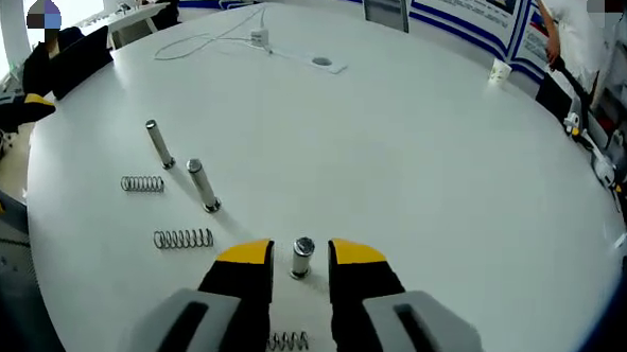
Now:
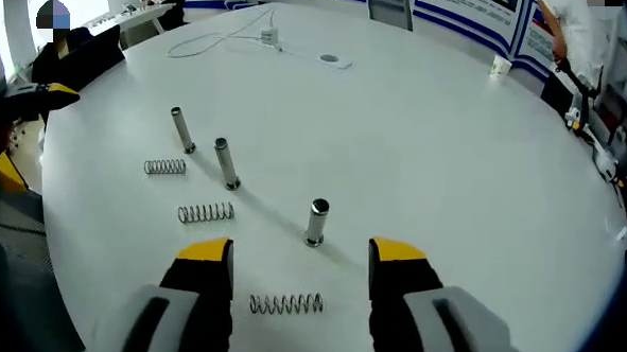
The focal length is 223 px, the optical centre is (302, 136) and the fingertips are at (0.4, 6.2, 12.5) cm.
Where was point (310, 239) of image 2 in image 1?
[295, 271]
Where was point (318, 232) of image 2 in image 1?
[304, 266]
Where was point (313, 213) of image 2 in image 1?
[297, 254]
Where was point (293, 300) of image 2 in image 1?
[277, 338]
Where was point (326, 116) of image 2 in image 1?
[316, 126]
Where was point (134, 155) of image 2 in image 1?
[113, 168]
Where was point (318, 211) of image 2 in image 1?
[303, 252]
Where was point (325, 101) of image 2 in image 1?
[316, 109]
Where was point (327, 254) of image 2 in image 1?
[313, 286]
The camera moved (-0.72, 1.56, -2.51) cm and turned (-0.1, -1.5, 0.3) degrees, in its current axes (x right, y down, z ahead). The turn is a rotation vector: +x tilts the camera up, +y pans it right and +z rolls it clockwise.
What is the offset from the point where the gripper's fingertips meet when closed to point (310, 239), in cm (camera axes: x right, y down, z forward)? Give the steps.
Match in image 1: (295, 271)
Lens distortion: too large to triangulate
Depth by eye ≈ 16.4 cm
Right of the camera ≈ 0.6 cm
Down from the camera ≈ 8.2 cm
Offset = (right, down, depth) − fingertips = (0.6, 8.2, 16.4) − (0.4, 6.2, 12.5) = (0.2, 2.0, 3.9) cm
Between the fingers? no
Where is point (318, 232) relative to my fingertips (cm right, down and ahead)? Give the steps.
Match in image 1: (304, 266)
Lens distortion: too large to triangulate
Depth by eye ≈ 15.4 cm
Right of the camera ≈ 1.2 cm
Down from the camera ≈ 7.1 cm
Offset = (right, down, depth) − fingertips = (1.2, 7.1, 15.4) − (0.4, 6.2, 12.5) = (0.8, 0.9, 2.9) cm
Between the fingers? no
